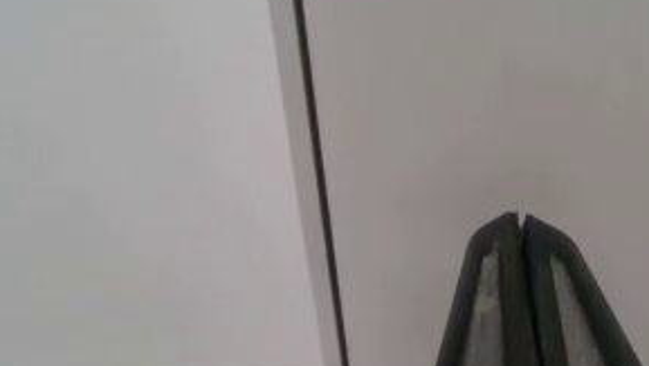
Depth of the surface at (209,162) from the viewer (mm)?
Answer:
Roughly 624 mm
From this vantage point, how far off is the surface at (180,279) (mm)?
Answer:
Roughly 683 mm
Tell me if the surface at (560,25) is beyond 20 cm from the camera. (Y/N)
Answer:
Y
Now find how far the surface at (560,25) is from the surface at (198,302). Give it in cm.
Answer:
Roughly 49 cm
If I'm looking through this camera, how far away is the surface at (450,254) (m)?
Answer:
Roughly 0.33 m
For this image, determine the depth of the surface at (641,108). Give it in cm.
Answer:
Roughly 29 cm
